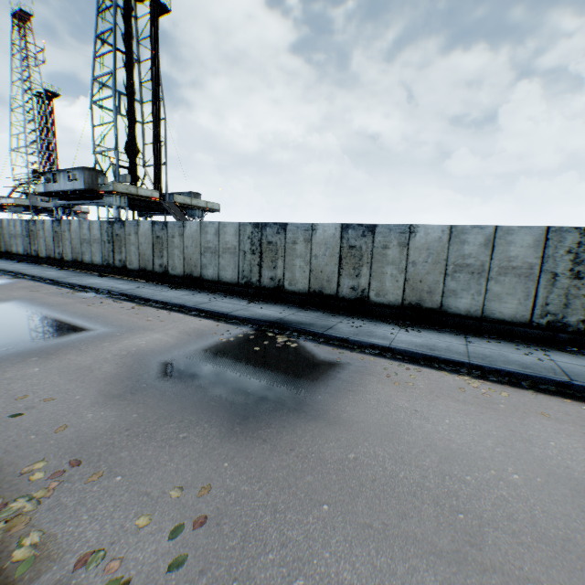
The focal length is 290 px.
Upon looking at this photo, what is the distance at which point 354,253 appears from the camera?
1103cm

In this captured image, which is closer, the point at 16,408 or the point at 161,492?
the point at 161,492

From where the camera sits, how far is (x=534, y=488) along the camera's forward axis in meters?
3.54

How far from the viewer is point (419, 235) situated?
9898mm

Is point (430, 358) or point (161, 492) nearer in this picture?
point (161, 492)

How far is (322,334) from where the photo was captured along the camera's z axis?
345 inches

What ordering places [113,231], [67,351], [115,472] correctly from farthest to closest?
[113,231] > [67,351] > [115,472]

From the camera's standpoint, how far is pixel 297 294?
12.4 m

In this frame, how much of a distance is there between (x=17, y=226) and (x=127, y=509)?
3063 centimetres

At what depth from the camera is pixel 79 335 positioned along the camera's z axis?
805 centimetres

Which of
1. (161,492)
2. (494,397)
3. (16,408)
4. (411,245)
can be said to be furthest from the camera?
(411,245)

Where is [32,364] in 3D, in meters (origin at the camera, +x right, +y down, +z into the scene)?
(-5.47, 1.51, 6.15)

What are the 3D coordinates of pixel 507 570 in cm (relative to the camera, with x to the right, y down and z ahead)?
(192, 248, 261)

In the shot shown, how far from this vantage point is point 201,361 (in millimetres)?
6727

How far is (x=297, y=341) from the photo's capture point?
8.46m

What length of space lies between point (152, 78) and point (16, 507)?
124 ft

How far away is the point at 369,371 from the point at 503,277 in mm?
5670

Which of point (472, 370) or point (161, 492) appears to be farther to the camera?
point (472, 370)

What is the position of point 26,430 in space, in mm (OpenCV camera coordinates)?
(-3729, 1938, 4094)

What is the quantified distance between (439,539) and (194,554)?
2.32 m

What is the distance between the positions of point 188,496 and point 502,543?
320 centimetres

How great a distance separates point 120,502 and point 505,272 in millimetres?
10501

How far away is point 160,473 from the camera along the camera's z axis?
3473 mm
